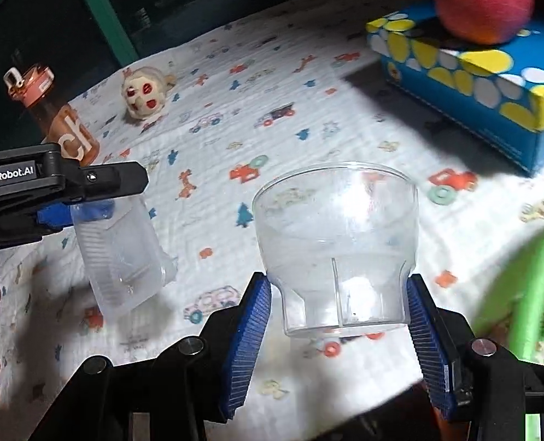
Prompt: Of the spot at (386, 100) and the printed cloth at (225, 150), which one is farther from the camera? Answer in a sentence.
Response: When the printed cloth at (225, 150) and the spot at (386, 100) are compared by camera distance, the farther is the printed cloth at (225, 150).

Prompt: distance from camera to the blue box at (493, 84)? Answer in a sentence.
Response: The camera sees the blue box at (493, 84) at a depth of 19.0 centimetres.

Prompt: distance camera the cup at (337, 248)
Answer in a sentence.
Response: Relative to the camera, the cup at (337, 248) sits at a depth of 10.8 centimetres.

